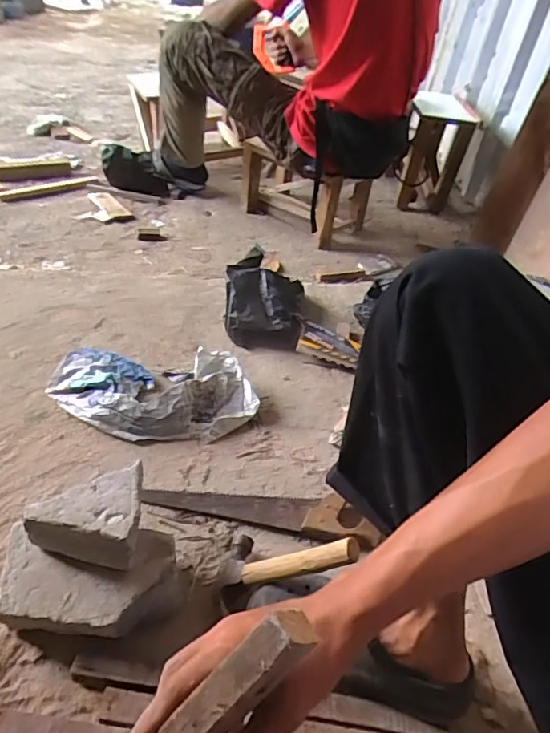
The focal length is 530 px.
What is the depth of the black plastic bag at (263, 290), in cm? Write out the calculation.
Opposite edges: (256, 245), (256, 347)
True size ≈ 22.2 cm
Size in pixels = 347 - 245 = 102 px
Distance from the camera = focal length × true size / size in pixels = 530 × 22.2 / 102 = 115.4 cm
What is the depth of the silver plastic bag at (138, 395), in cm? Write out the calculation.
Opposite edges: (44, 393), (256, 393)
True size ≈ 38.0 cm
Size in pixels = 256 - 44 = 212 px
Distance from the camera = focal length × true size / size in pixels = 530 × 38.0 / 212 = 95.0 cm
